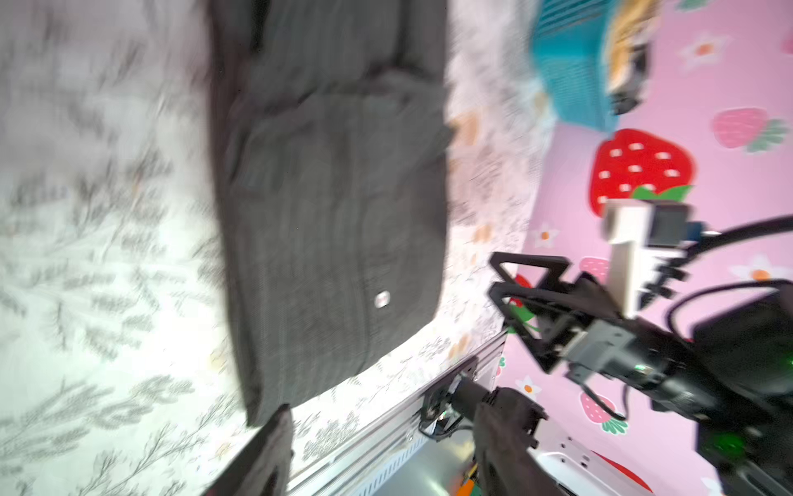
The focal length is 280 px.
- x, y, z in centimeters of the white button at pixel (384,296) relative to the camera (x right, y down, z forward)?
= (-0.1, 3.1, 24.4)
